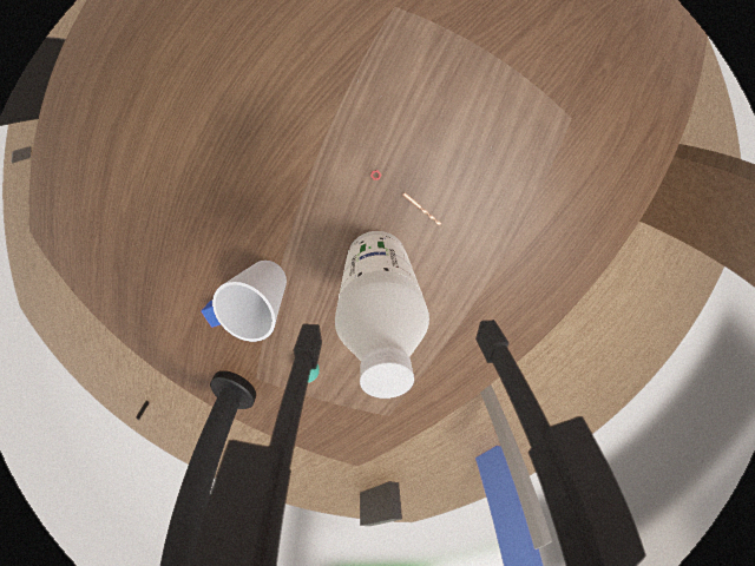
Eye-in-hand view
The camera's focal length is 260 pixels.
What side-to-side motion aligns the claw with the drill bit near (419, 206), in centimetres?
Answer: 3.8 centimetres to the right.
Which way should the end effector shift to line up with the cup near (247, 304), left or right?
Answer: Left.
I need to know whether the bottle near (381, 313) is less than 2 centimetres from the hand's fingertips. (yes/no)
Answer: No.
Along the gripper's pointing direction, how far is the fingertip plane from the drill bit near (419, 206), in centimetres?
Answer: 18.1 centimetres.
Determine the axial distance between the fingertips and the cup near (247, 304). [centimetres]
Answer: 14.7 centimetres.
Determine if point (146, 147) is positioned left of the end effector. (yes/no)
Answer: Yes.
